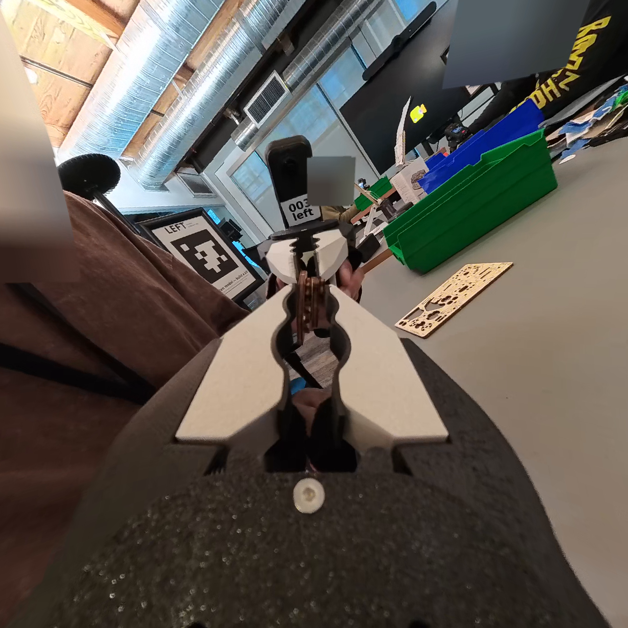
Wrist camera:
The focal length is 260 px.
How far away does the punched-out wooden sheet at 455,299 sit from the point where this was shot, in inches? 15.5
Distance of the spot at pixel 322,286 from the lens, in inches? 6.0
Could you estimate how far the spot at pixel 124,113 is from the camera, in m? 2.474
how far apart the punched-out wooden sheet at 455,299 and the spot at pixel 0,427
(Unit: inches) 18.9
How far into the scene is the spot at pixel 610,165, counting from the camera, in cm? 41.3
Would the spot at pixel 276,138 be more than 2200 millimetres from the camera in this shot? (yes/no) yes
